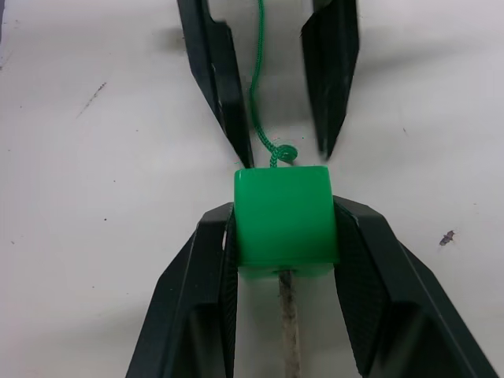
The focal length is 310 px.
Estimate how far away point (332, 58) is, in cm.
10.6
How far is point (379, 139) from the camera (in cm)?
12.0
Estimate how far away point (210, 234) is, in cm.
7.3
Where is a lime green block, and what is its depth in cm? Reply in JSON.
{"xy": [284, 208], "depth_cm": 8.3}
